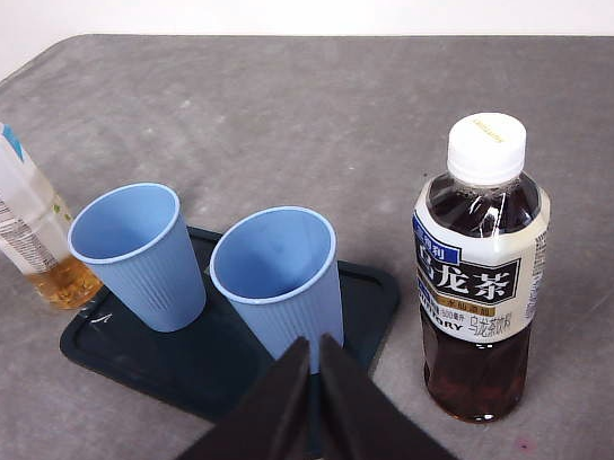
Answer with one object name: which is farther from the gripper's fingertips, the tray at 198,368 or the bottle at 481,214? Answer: tray
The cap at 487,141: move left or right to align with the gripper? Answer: left
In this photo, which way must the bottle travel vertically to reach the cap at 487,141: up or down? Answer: up
